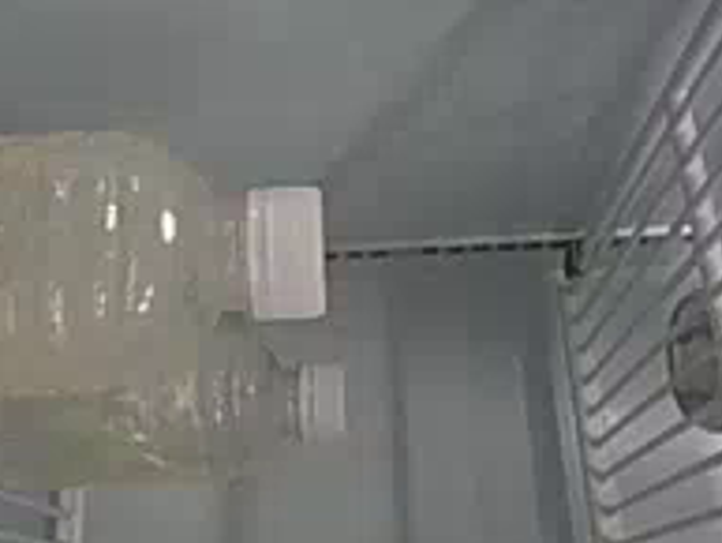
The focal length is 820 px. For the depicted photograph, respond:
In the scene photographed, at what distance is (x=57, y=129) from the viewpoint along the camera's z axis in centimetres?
34.0

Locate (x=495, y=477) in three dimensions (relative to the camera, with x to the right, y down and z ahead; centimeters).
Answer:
(7.3, 11.4, 45.9)

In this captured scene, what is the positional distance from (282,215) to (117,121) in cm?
19.3

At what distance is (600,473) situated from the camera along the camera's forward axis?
1.366ft

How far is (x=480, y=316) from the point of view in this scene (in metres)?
0.491

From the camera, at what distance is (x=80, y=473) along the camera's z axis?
0.294 metres

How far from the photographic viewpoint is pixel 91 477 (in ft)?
0.966

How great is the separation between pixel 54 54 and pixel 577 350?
0.304 metres

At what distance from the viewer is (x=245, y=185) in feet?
1.293

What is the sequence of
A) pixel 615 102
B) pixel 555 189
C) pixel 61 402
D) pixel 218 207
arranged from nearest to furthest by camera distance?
1. pixel 218 207
2. pixel 61 402
3. pixel 615 102
4. pixel 555 189

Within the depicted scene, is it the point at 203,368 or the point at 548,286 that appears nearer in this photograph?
the point at 203,368

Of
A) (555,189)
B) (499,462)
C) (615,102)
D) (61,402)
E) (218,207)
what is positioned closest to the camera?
(218,207)

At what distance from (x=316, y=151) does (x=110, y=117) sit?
9.3cm

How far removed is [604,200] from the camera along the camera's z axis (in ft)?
1.408

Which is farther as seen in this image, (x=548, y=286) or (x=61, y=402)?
(x=548, y=286)

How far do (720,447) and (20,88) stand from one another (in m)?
0.395

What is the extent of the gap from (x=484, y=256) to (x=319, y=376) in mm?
221

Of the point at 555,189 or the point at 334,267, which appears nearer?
the point at 555,189

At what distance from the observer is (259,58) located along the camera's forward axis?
30.8 cm

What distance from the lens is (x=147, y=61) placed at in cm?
30.4

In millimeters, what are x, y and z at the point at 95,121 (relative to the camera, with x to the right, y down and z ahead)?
(-113, -64, 337)

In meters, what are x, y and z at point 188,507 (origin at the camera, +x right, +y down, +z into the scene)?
(-0.098, 0.135, 0.450)

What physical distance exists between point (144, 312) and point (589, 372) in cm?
33.2
